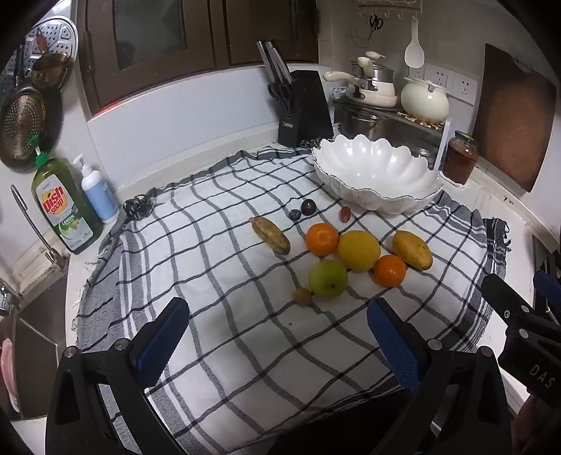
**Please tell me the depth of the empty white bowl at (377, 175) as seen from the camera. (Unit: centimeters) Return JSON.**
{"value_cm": 47.5}

